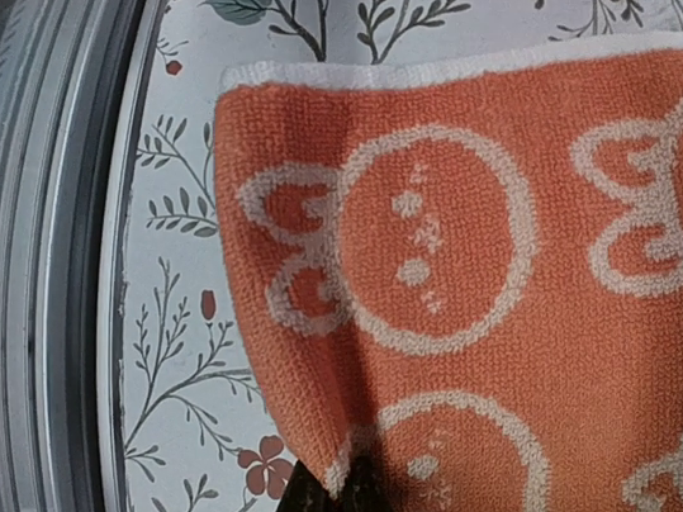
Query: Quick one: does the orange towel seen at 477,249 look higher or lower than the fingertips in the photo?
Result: In the photo, the orange towel seen at 477,249 appears higher than the fingertips.
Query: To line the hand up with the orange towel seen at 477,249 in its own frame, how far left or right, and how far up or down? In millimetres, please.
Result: It's 29 mm to the right and 51 mm up in the gripper's frame.
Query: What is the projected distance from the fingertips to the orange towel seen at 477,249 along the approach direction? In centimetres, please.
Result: 1.6 cm along the approach axis.
